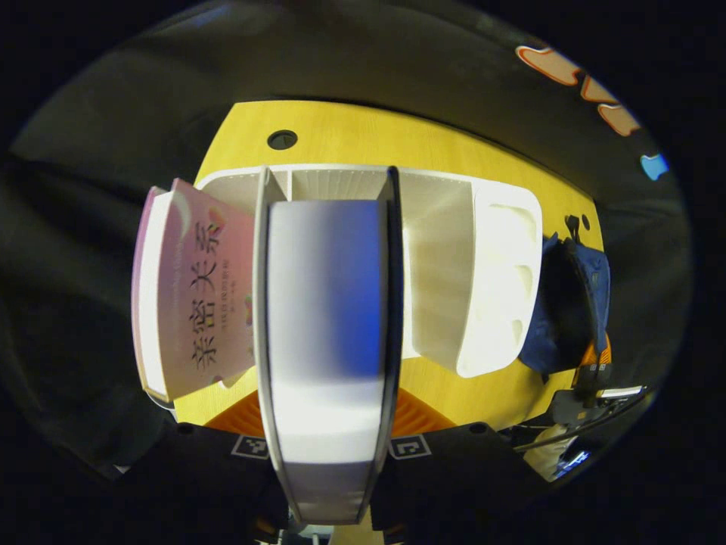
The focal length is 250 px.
### Could you work out the distance between the shelf at (451, 265) and the pink book at (202, 295) in m?
0.241 metres

### Which one is more distant from the lens: pixel (248, 327) or the shelf at (451, 265)?
the shelf at (451, 265)

### Please report the distance between the lens and pixel (510, 188). Measure in m.
0.216 metres

### Pixel (510, 188) to pixel (463, 226), how far in m?
0.080 metres

### What depth would a depth sensor at the camera report for the pink book at (202, 295) in m?
0.138 metres

### How far does pixel (449, 247) lie from the point of view of this shot in m?
0.261 metres

### In this picture, how far from the camera is pixel (463, 226) in m?
0.229 metres

### distance from camera to pixel (356, 296) in m?
0.080 metres

